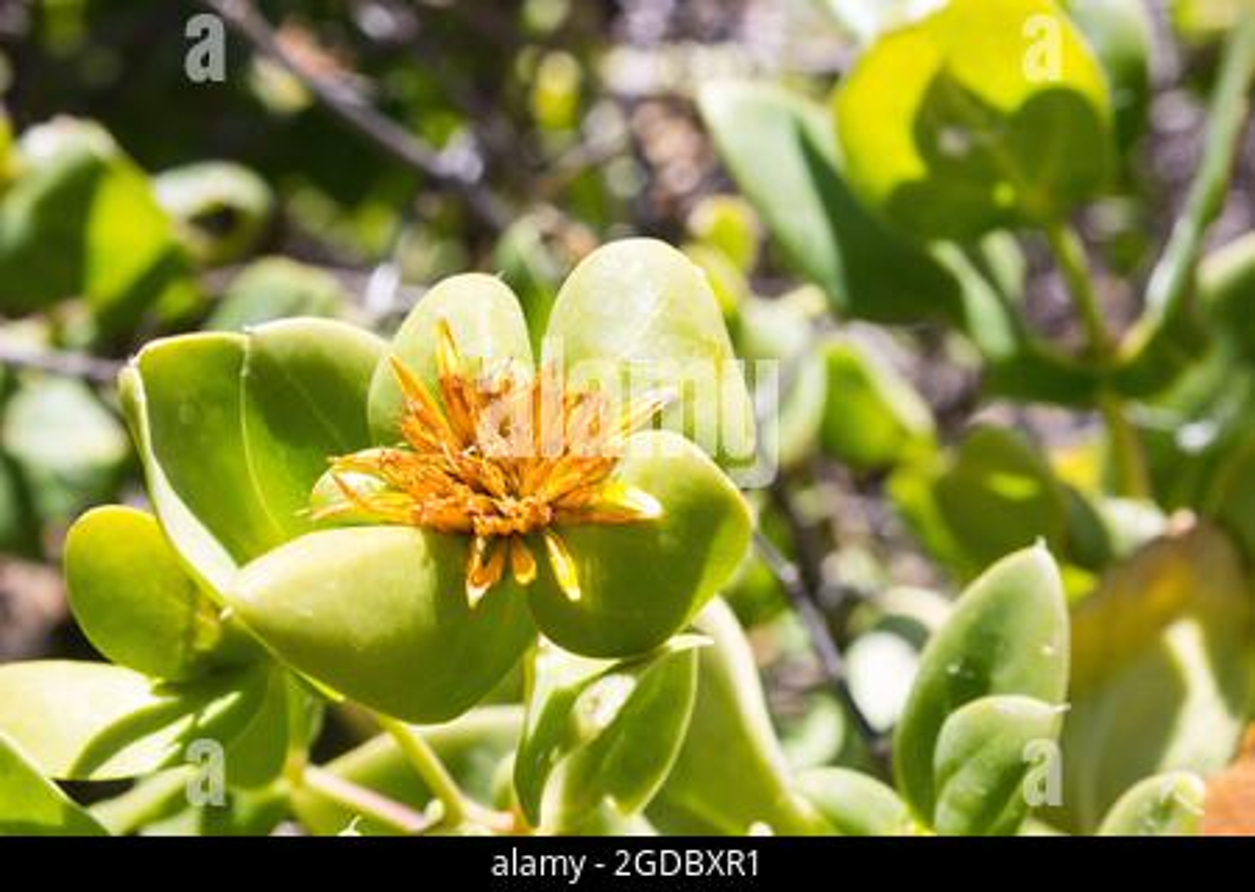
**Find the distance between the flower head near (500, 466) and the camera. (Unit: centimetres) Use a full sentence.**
The flower head near (500, 466) has a depth from the camera of 32.5 cm.

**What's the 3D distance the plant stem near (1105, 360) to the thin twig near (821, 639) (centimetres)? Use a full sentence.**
The vector from the plant stem near (1105, 360) to the thin twig near (821, 639) has a length of 7.2 cm.

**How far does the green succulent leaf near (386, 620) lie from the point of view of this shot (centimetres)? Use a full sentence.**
The image puts the green succulent leaf near (386, 620) at a depth of 31.4 cm.

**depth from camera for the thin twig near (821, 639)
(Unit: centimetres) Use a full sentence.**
In camera coordinates, the thin twig near (821, 639) has a depth of 41.4 cm.

